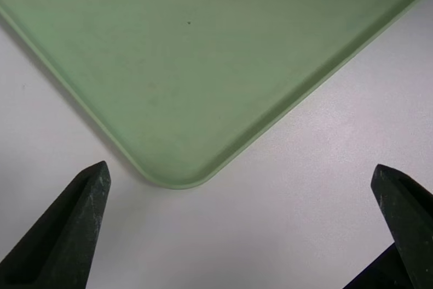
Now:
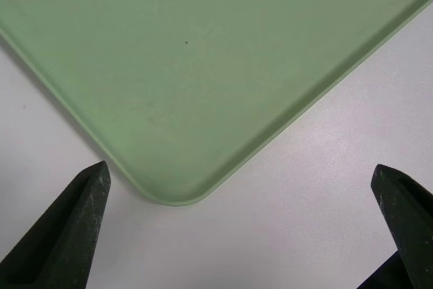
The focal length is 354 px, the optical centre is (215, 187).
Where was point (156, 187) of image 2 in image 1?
[159, 171]
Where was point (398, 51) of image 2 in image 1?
[403, 36]
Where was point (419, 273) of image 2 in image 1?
on the gripper
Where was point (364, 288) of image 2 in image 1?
[365, 276]
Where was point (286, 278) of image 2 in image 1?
[288, 264]
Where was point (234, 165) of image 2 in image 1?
[237, 150]
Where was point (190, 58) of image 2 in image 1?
[193, 41]
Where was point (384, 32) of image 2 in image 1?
[390, 16]
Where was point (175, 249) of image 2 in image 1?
[177, 233]
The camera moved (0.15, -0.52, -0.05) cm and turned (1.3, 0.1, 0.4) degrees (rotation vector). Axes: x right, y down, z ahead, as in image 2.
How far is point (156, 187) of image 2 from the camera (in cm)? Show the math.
Match in image 1: (159, 171)
Lens distortion: small
Without the rotation = (159, 171) rotated by (-1.3, -0.1, -0.4) degrees = (158, 179)
Shift in y = 179 - 187 = -8 px, too small to triangulate
Estimated depth ≈ 24.6 cm
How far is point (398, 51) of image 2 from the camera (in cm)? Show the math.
Match in image 1: (403, 36)
Lens distortion: small
Without the rotation = (403, 36) rotated by (-1.3, -0.1, -0.4) degrees = (399, 44)
Shift in y = 44 - 51 = -7 px, too small to triangulate
Estimated depth ≈ 27.0 cm
